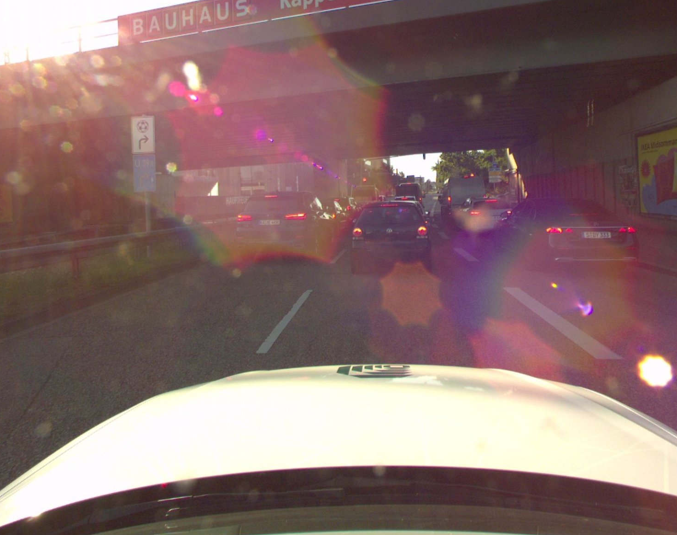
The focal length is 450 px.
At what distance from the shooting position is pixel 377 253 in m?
8.54

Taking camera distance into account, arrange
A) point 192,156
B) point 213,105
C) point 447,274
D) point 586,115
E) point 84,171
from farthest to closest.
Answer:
1. point 84,171
2. point 192,156
3. point 586,115
4. point 213,105
5. point 447,274

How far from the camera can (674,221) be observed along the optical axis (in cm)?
1246

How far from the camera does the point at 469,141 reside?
1204 inches

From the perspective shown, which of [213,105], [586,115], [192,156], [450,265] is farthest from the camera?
[192,156]

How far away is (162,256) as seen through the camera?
11.1 m

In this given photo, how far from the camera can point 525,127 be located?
24113 millimetres

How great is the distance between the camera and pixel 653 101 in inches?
504

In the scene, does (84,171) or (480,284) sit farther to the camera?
(84,171)

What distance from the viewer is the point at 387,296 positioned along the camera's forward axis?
274 inches

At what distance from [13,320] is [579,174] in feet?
70.6

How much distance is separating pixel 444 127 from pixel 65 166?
97.4ft

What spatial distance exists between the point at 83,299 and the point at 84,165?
35.4 m

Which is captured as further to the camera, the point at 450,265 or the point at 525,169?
the point at 525,169

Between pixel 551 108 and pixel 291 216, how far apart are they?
14.2m

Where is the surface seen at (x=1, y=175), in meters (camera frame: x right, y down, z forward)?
(-21.75, -6.05, 30.01)

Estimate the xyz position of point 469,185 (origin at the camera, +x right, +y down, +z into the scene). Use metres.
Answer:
(6.93, -4.20, 22.59)

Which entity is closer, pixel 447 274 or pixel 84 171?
pixel 447 274

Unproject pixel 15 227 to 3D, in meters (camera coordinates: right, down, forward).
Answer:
(-21.36, -2.82, 31.29)

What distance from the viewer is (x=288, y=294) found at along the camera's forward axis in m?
7.27

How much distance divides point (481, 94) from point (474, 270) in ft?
29.9

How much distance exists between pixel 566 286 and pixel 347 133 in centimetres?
1873

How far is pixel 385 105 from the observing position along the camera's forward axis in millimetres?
16611
